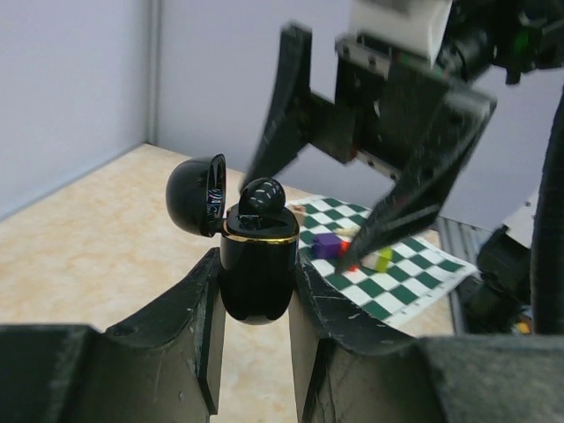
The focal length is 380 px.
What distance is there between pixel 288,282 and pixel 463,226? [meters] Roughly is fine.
~0.86 m
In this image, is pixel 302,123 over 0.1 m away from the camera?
yes
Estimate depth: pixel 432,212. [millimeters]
Around 251 mm.
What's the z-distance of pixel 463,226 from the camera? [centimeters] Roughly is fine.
That's 87 cm.
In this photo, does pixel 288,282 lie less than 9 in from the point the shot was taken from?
yes
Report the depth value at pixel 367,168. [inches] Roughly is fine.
Maybe 34 in.
